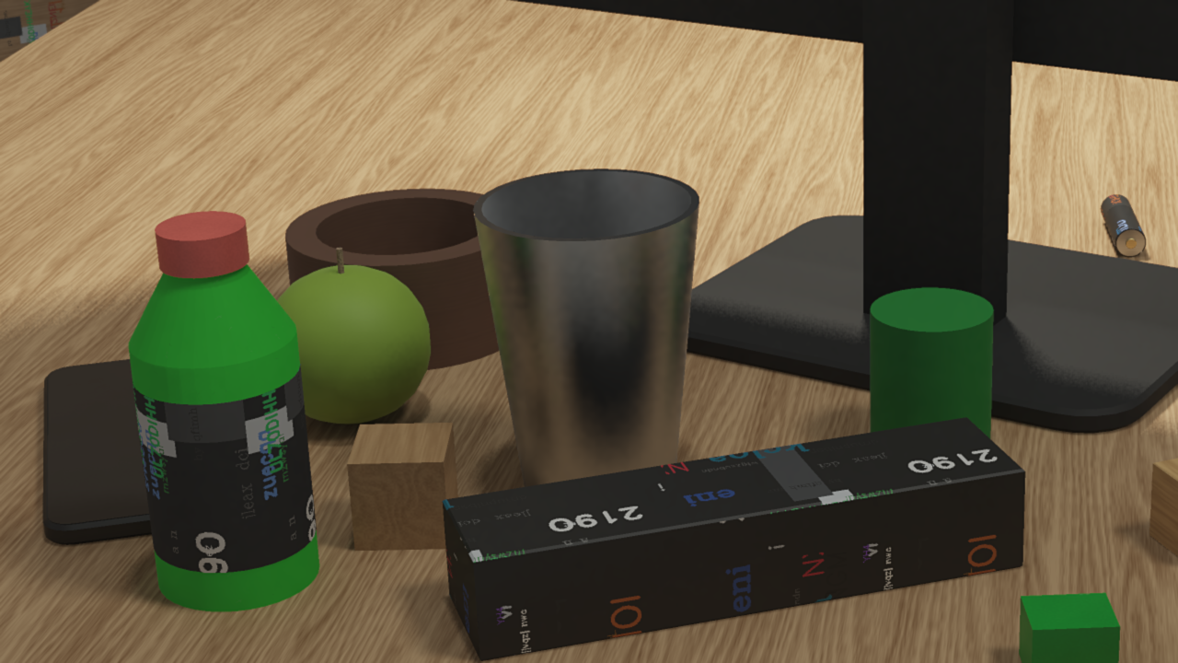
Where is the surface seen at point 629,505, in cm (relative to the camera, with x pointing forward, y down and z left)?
(77.0, 5.8, -1.3)

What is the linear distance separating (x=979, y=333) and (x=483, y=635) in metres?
0.230

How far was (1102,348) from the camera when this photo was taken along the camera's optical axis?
0.948m

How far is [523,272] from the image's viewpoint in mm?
811

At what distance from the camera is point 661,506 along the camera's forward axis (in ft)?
2.519

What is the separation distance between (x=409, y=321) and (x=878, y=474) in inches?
8.64

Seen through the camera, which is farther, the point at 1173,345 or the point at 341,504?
the point at 1173,345

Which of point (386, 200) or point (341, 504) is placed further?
point (386, 200)

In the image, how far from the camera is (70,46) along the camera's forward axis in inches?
60.26

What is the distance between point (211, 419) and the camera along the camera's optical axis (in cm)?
76.5

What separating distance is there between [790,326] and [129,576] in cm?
31.1

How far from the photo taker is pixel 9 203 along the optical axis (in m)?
1.224

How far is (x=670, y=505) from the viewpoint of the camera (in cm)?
76.8

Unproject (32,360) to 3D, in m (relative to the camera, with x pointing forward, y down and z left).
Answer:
(1.015, 0.013, 0.243)

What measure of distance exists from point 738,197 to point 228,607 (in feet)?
1.525

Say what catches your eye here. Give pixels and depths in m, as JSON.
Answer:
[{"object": "box", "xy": [731, 536], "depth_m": 0.761}, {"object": "battery", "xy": [1123, 226], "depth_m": 1.073}]

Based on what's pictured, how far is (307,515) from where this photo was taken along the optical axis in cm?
80.1
